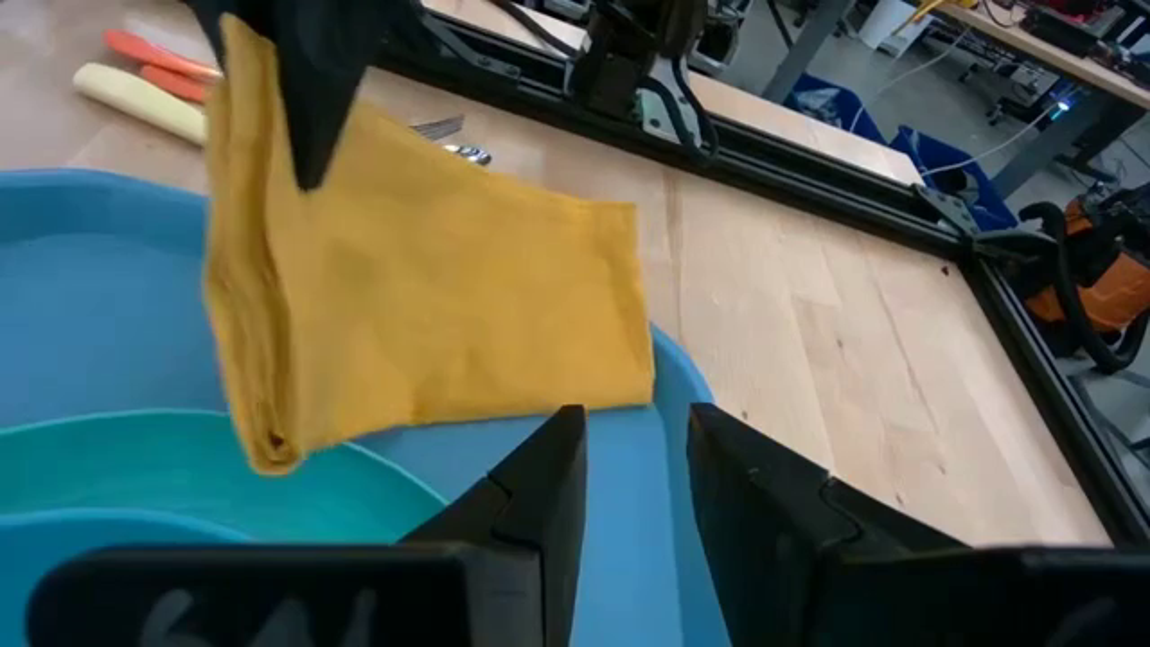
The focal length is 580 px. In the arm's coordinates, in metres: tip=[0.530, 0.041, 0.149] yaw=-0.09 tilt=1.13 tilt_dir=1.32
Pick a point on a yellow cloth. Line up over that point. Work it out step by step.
Yellow cloth: at (469, 333)
Going straight down, the gripper lands at: (478, 634)
Error right in the image ~ -0.024 m
Error up in the image ~ 0.121 m
Image right, in the arm's axes = (cos(yaw), sin(yaw)) = (cos(-0.09), sin(-0.09)) = (0.996, -0.090)
Image up, in the arm's axes = (-sin(yaw), cos(yaw)) = (0.090, 0.996)
Move = error right * image right + error up * image up = -0.024 * (0.996, -0.090) + 0.121 * (0.090, 0.996) = (-0.013, 0.123) m
Goal = tip + move = (0.530, 0.041) + (-0.013, 0.123) = (0.517, 0.164) m
Length of the move = sqrt((-0.013)**2 + 0.123**2) = 0.124 m
Lined up before the move (within 0.02 m)? 0.124 >= 0.02, so no
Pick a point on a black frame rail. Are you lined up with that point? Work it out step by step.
Black frame rail: at (764, 164)
Going straight down, the gripper lands at: (478, 634)
Error right in the image ~ 0.189 m
Error up in the image ~ 0.364 m
Image right, in the arm's axes = (cos(yaw), sin(yaw)) = (cos(-0.09), sin(-0.09)) = (0.996, -0.090)
Image up, in the arm's axes = (-sin(yaw), cos(yaw)) = (0.090, 0.996)
Move = error right * image right + error up * image up = 0.189 * (0.996, -0.090) + 0.364 * (0.090, 0.996) = (0.221, 0.346) m
Goal = tip + move = (0.530, 0.041) + (0.221, 0.346) = (0.751, 0.387) m
Length of the move = sqrt(0.221**2 + 0.346**2) = 0.411 m
Lined up (within 0.02 m)? 0.411 >= 0.02, so no
